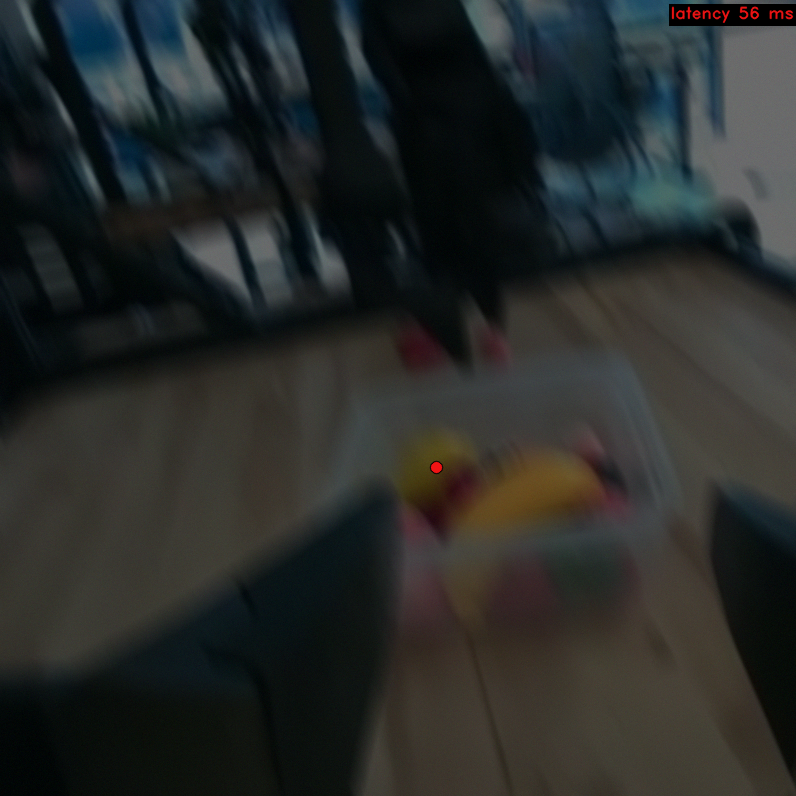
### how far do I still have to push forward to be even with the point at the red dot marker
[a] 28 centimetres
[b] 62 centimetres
a

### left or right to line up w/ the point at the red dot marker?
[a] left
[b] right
a

